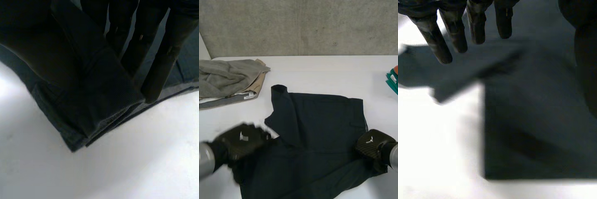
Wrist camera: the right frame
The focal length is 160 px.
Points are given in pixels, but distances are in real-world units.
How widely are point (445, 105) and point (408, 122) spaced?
0.074 metres

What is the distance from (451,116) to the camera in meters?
0.281

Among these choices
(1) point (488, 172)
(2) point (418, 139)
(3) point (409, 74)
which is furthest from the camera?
(3) point (409, 74)

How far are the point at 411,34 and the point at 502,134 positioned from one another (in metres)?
0.519

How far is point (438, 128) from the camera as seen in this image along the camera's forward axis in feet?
0.898

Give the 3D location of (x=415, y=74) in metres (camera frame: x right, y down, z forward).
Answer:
(-0.195, -0.061, 0.400)

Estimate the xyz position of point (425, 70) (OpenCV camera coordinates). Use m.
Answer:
(-0.169, -0.070, 0.397)

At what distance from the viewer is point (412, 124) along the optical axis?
0.299m

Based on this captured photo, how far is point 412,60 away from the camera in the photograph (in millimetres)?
447

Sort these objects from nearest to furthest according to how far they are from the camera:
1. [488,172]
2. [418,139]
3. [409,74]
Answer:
[488,172], [418,139], [409,74]

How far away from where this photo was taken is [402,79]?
0.403 meters

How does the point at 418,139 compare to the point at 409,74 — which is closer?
the point at 418,139

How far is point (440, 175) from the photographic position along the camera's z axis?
22.5 centimetres

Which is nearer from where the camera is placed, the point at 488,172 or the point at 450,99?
the point at 488,172

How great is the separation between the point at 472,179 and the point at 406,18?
768 mm

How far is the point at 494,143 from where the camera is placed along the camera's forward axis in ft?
0.754

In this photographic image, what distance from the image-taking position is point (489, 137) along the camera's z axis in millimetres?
237

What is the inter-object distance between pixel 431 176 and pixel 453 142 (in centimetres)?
5.3

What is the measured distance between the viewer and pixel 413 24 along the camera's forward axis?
0.637 meters

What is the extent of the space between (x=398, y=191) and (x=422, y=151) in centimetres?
5.7

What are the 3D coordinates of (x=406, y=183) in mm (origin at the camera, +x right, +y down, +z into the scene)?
(-126, 116, 233)

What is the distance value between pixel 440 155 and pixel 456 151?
0.025 metres

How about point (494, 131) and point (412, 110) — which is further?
point (412, 110)
